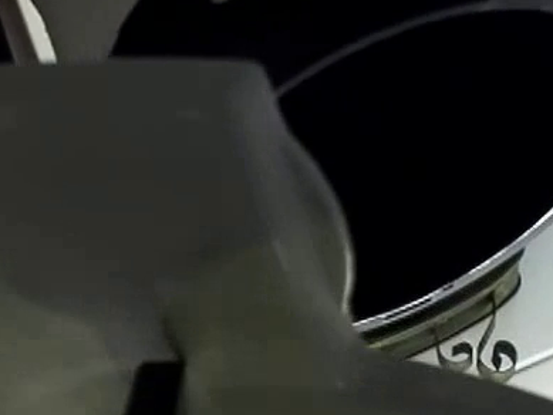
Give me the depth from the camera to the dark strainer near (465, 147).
292 millimeters
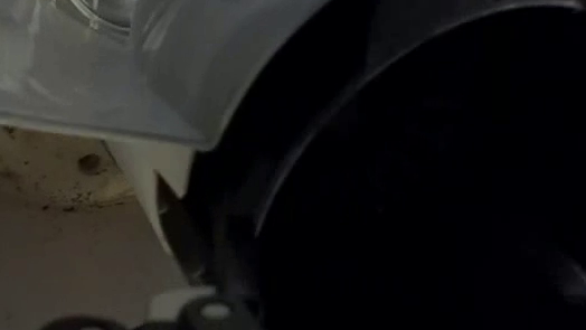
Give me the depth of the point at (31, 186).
420 millimeters
